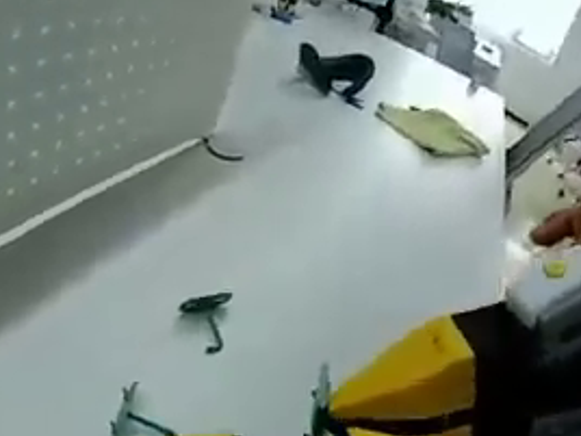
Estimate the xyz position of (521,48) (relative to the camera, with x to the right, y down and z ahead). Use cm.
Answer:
(276.3, -201.8, 472.0)

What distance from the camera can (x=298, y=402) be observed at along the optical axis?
0.321m

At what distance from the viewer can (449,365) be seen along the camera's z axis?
12.0cm

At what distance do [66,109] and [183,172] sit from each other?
7.51 inches

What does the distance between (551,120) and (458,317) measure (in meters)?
1.208

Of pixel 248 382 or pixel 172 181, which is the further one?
pixel 172 181

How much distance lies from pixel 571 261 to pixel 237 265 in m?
0.330

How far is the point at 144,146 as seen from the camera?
47.3 centimetres

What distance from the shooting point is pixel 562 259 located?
12.5cm

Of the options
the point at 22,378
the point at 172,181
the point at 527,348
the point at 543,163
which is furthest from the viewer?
the point at 543,163

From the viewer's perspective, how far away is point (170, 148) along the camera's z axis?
53.0 cm

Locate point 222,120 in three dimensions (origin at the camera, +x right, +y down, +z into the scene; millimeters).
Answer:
(-100, -143, 656)

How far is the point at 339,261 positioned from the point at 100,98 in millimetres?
286

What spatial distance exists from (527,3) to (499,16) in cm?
40.5

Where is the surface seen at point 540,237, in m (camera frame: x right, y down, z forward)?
(0.115, 0.009, 0.189)

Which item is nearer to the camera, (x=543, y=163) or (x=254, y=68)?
(x=254, y=68)

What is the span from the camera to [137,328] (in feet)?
1.070

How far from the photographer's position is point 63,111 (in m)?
0.335

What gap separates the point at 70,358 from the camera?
11.14 inches

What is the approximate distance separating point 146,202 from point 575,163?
15.032 ft

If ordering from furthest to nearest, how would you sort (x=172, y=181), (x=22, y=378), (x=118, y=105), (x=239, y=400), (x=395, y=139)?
(x=395, y=139)
(x=172, y=181)
(x=118, y=105)
(x=239, y=400)
(x=22, y=378)

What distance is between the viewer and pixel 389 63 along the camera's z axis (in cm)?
140.2

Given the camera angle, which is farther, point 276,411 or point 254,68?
point 254,68
